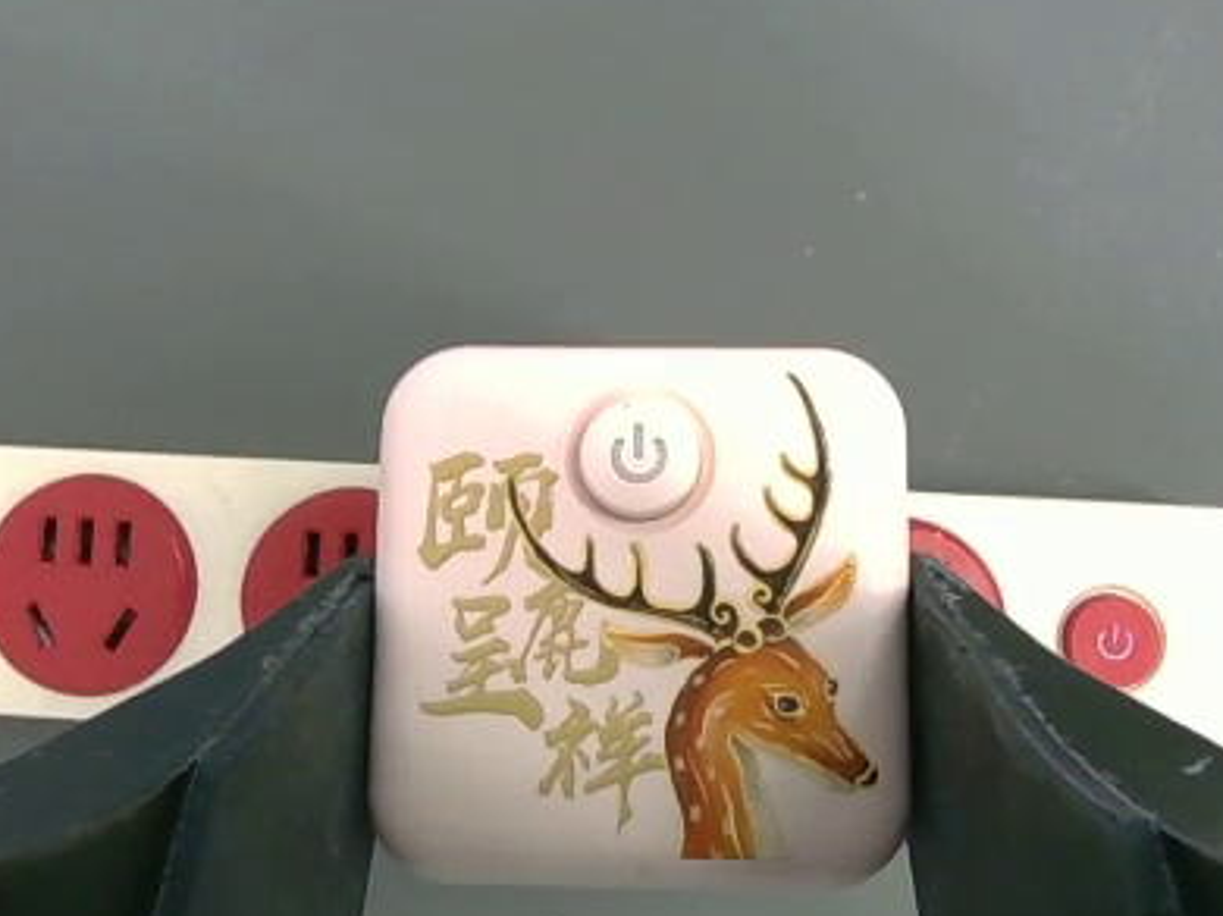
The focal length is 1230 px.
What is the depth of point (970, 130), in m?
0.23
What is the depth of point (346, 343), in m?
0.23
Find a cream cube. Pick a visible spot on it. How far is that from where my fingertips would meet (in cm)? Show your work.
Where the fingertips would meet: pixel (638, 593), depth ≈ 14.9 cm
Cream cube: pixel (553, 716), depth ≈ 12.3 cm
Ahead = object depth - fingertip depth = 12.3 - 14.9 = -2.6 cm
Right of the fingertips ≈ -0.9 cm
Down from the fingertips ≈ 0.9 cm
Distance = sqrt(ahead^2 + right^2 + down^2) = sqrt((-2.6)^2 + (-0.9)^2 + 0.9^2) = 2.9 cm
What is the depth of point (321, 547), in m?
0.20
